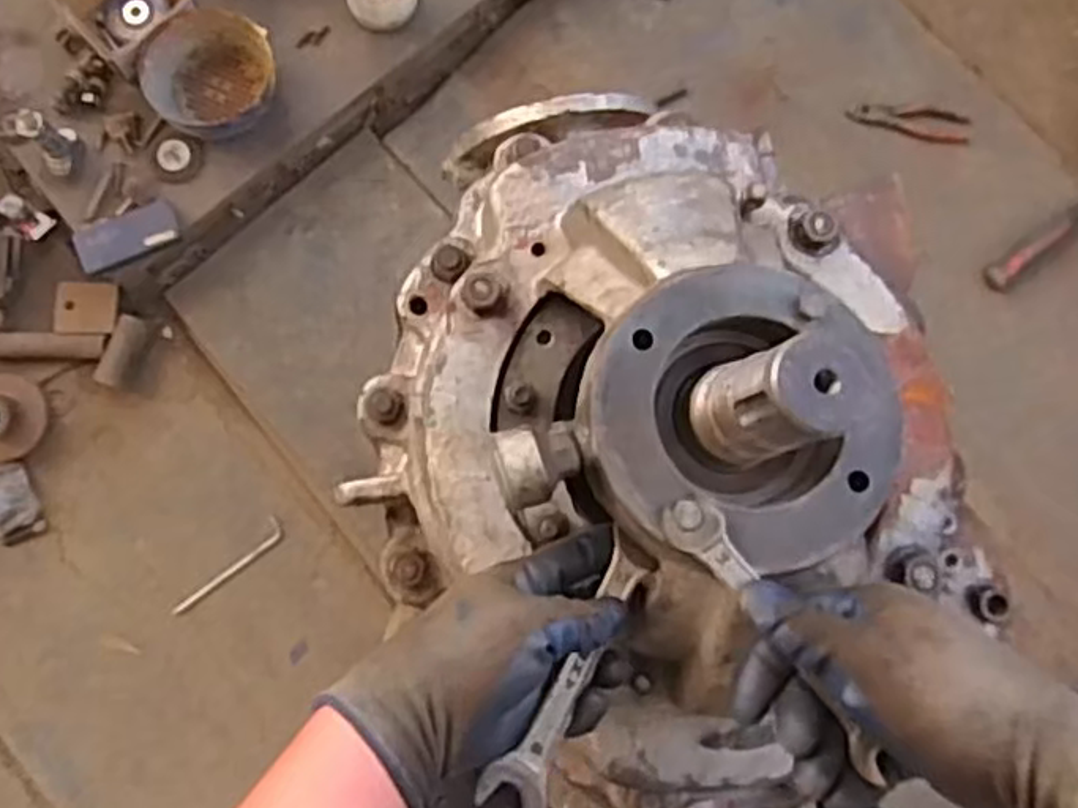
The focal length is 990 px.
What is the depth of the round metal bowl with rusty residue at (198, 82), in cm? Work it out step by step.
Edges: (137, 74), (277, 74)
Physical span across the view ~ 19.4 cm
Apparent span = 277 - 137 = 140 px
Distance = focal length * physical span / apparent span = 990 * 19.4 / 140 = 137.2 cm
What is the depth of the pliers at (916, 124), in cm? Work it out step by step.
Edges: (847, 110), (970, 134)
Physical span across the view ~ 18.8 cm
Apparent span = sqrt((970 - 847)**2 + (134 - 110)**2) = 125 px
Distance = focal length * physical span / apparent span = 990 * 18.8 / 125 = 148.9 cm
